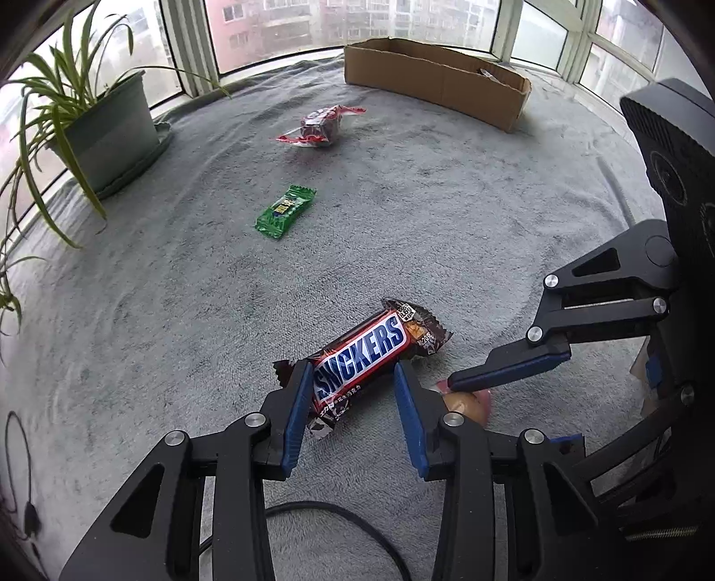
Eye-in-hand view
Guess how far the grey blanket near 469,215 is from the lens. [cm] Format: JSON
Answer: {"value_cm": 18.4}
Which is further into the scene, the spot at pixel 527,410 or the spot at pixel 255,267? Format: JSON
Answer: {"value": "spot at pixel 255,267"}
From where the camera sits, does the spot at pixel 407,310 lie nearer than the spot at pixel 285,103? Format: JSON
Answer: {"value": true}
